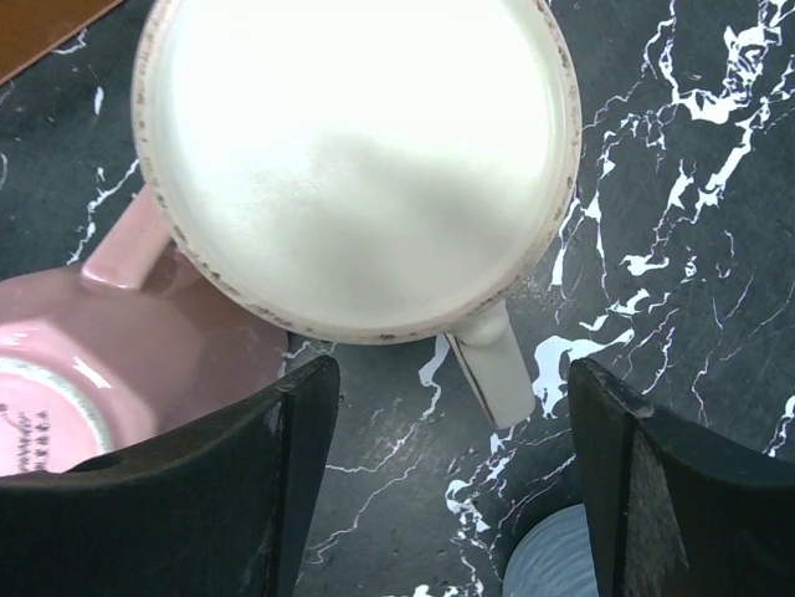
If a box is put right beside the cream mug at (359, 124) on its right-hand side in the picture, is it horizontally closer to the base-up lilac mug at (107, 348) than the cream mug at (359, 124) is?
No
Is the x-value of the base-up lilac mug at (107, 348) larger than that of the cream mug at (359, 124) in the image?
No
